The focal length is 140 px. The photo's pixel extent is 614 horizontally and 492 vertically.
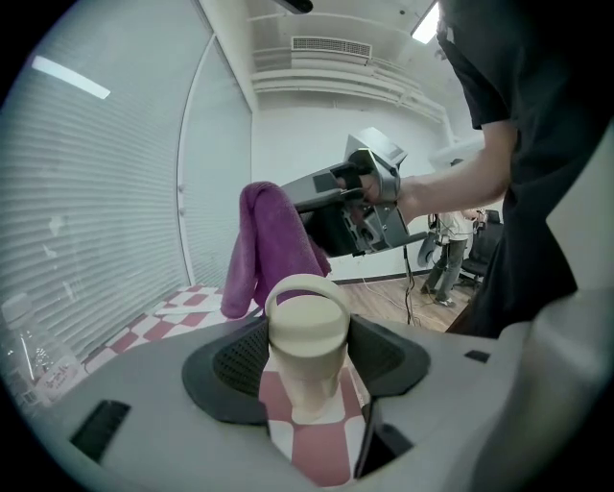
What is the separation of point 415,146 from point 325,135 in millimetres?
1610

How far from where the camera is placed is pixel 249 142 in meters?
1.432

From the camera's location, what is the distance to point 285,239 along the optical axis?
123mm

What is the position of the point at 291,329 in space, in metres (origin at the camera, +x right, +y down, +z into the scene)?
(-0.011, 0.051, 0.080)

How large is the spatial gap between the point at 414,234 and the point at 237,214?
1.296m

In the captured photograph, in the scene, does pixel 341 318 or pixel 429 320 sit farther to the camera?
pixel 429 320

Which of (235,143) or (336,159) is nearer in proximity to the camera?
(235,143)

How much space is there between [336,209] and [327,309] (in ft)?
0.436

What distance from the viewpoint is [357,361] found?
74 mm

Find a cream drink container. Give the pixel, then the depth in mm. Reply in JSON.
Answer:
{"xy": [305, 349], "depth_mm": 75}

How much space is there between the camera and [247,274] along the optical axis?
0.410ft

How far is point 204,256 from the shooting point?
704 millimetres

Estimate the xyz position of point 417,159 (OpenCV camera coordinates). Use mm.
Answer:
(1823, -1408, 1891)

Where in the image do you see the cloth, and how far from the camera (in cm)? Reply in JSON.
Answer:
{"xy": [264, 251], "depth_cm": 12.8}

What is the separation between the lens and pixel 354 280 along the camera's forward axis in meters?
2.120

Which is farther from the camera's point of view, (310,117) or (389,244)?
(310,117)

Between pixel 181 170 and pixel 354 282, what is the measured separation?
227.3cm

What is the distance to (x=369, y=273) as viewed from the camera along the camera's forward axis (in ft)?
6.998

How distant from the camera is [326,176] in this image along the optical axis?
0.136 meters
